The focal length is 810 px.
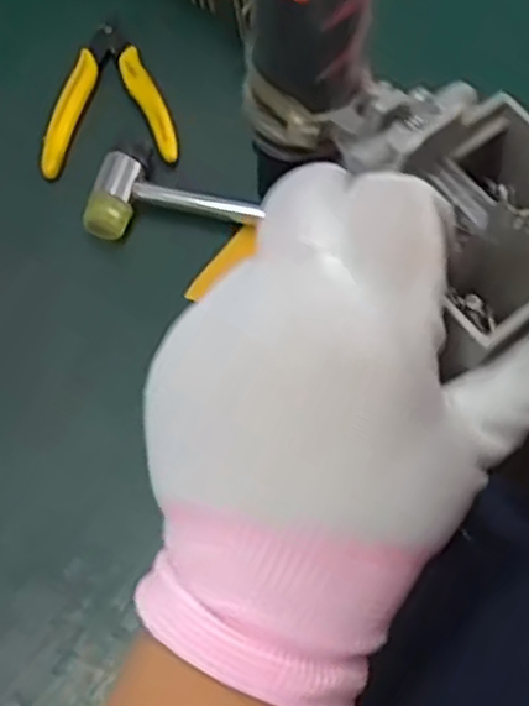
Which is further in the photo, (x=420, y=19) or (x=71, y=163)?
(x=420, y=19)

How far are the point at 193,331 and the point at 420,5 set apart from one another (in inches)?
16.83

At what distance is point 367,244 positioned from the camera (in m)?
0.185

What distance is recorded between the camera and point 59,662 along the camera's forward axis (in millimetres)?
376

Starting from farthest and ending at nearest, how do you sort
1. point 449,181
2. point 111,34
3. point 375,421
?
point 111,34 → point 449,181 → point 375,421

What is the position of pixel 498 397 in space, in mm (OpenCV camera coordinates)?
(60, 12, 205)

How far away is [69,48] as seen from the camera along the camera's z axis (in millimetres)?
542

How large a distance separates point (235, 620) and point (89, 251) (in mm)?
319

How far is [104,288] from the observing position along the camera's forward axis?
1.516ft

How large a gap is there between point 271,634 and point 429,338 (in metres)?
0.079

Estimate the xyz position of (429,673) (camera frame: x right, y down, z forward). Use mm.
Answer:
(54, 105, 258)

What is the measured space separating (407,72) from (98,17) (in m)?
0.207

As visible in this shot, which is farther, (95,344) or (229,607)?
(95,344)

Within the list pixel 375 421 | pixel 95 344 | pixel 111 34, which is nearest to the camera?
pixel 375 421

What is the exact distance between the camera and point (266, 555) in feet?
0.618

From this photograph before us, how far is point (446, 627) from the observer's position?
267mm

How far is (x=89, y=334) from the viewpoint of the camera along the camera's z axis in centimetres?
45.6

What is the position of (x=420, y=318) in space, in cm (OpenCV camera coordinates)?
(3.6, -0.8, 18.6)

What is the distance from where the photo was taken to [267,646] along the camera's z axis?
0.188 meters

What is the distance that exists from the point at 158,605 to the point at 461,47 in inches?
18.48

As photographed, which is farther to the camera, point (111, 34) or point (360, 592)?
point (111, 34)

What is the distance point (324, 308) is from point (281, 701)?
0.304 ft

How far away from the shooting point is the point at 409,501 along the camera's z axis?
0.189 meters
